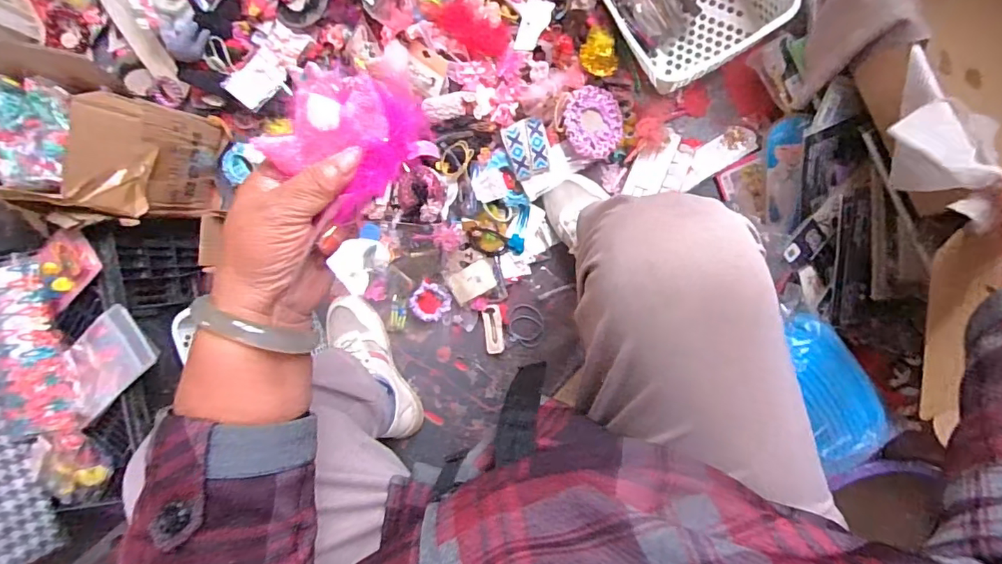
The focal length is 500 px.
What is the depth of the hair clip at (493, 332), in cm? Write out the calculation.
Opposite edges: (490, 304), (497, 354)
Physical span ≈ 7.9 cm
Span in pixels = √((497 − 490)² + (354 − 304)²) = 50 px
Depth = focal length × physical span / span in pixels = 500 × 7.9 / 50 = 79.0 cm
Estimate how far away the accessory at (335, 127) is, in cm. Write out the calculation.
Opposite edges: (388, 67), (290, 175)
Physical span ≈ 8.8 cm
Span in pixels = √((388 − 290)² + (175 − 67)²) = 146 px
Depth = focal length × physical span / span in pixels = 500 × 8.8 / 146 = 30.1 cm
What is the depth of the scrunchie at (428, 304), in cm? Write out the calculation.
Opposite edges: (408, 301), (452, 301)
Physical span ≈ 6.8 cm
Span in pixels = 452 − 408 = 44 px
Depth = focal length × physical span / span in pixels = 500 × 6.8 / 44 = 77.3 cm
